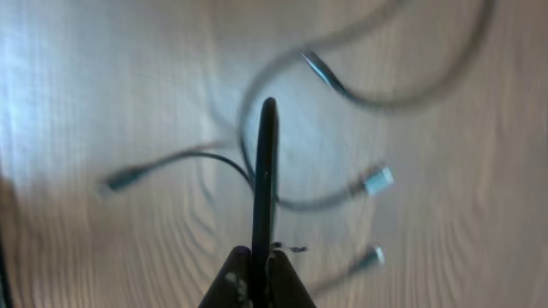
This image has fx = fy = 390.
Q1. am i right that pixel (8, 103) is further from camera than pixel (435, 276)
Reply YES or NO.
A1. NO

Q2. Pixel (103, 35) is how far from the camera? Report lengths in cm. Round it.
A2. 31

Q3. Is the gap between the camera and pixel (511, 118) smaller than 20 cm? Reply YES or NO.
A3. NO

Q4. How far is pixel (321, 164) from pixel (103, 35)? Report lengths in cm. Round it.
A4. 23

